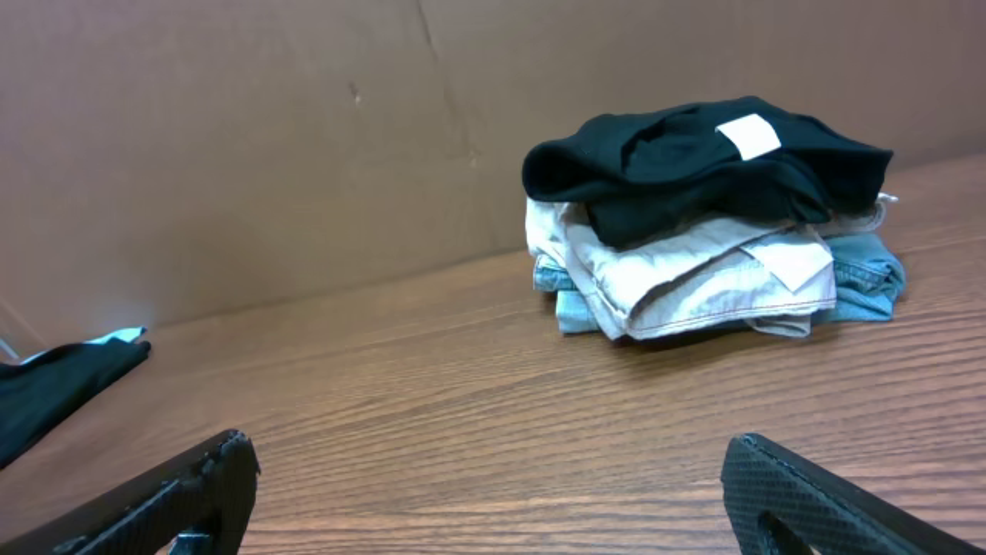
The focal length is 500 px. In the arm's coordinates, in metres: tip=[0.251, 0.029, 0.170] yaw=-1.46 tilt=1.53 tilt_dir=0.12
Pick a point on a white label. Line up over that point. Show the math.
White label: pixel (751, 133)
Where the gripper would land: below the image
Offset right in the image ≈ 0.170 m
Offset up in the image ≈ 0.271 m
Image right, in the arm's axes = (cos(yaw), sin(yaw)) = (cos(-1.46), sin(-1.46)) = (0.111, -0.994)
Image up, in the arm's axes = (-sin(yaw), cos(yaw)) = (0.994, 0.111)
Move = offset right * image right + offset up * image up = 0.170 * (0.111, -0.994) + 0.271 * (0.994, 0.111) = (0.288, -0.139) m
Goal = tip + move = (0.251, 0.029) + (0.288, -0.139) = (0.539, -0.110) m
Distance to move = sqrt(0.288^2 + (-0.139)^2) = 0.320 m
Lined up before moving (within 0.02 m)? 0.320 >= 0.02, so no
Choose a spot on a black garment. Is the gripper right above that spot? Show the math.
Black garment: pixel (655, 170)
Where the gripper would land: below the image
Offset right in the image ≈ 0.105 m
Offset up in the image ≈ 0.270 m
Image right, in the arm's axes = (cos(yaw), sin(yaw)) = (cos(-1.46), sin(-1.46)) = (0.111, -0.994)
Image up, in the arm's axes = (-sin(yaw), cos(yaw)) = (0.994, 0.111)
Move = offset right * image right + offset up * image up = 0.105 * (0.111, -0.994) + 0.270 * (0.994, 0.111) = (0.280, -0.074) m
Goal = tip + move = (0.251, 0.029) + (0.280, -0.074) = (0.531, -0.045) m
Distance to move = sqrt(0.280^2 + (-0.074)^2) = 0.290 m
Lined up (within 0.02 m)? 0.290 >= 0.02, so no
